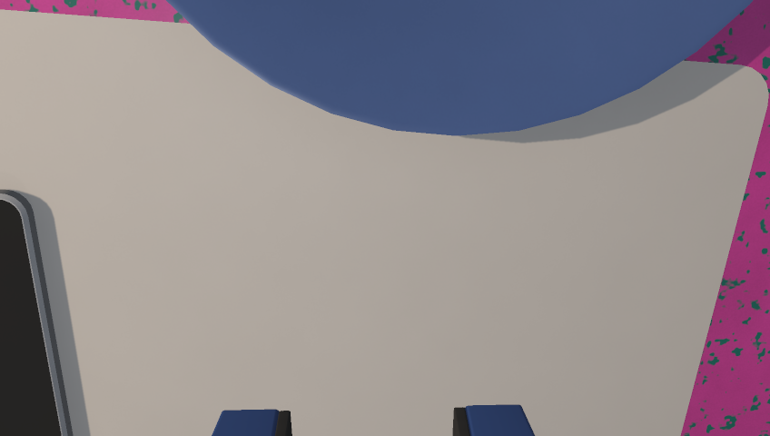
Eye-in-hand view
What vertical offset, in the gripper frame, lies between point (x=471, y=85) and the gripper's approach axis in cm? Digits only. Count down as positive. -> -2.1
closest to fingertips? point (x=590, y=298) / point (x=760, y=163) -> point (x=590, y=298)
distance left right from fingers to point (x=471, y=85) in cm? Digits only. Count right as positive. -> 3.8
How far to go forward till I'm level with point (x=471, y=85) in cm? Digits only. -> 15.5
